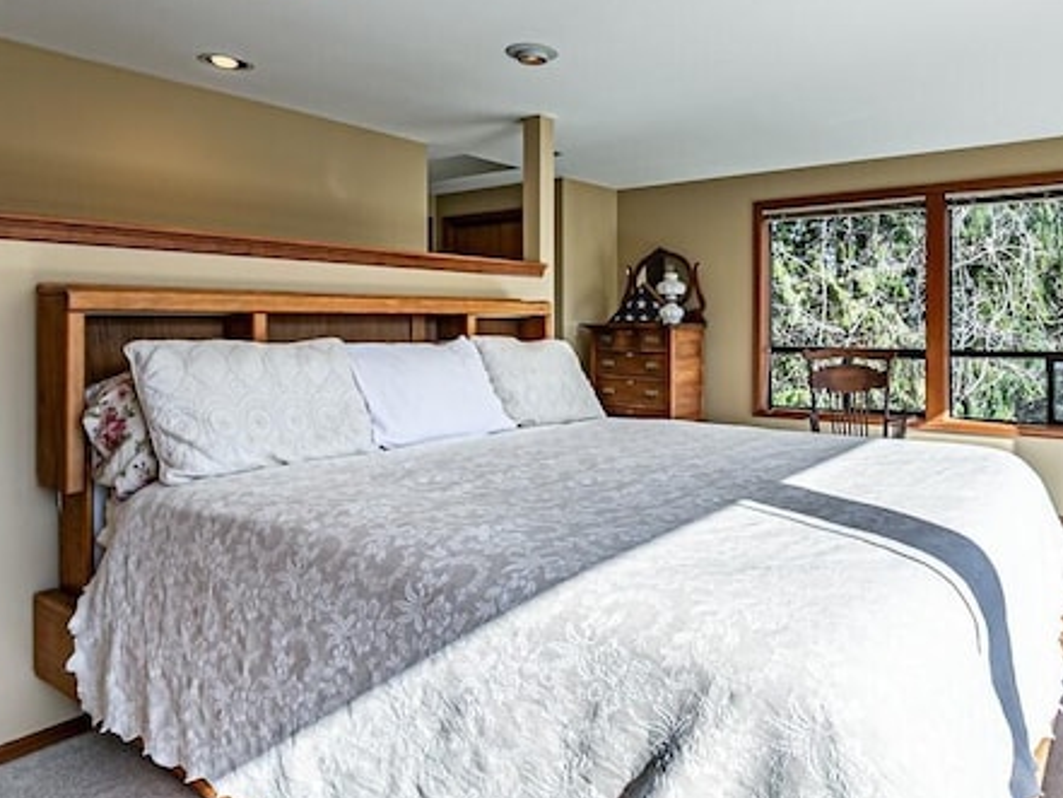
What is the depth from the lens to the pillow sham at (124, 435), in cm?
227.9
